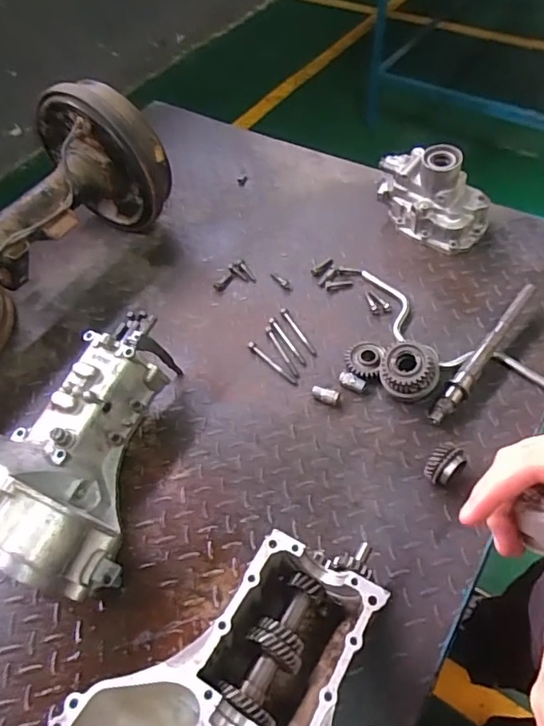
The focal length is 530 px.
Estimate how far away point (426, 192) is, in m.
0.890
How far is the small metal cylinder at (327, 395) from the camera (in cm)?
78.8
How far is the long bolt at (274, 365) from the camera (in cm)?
83.8
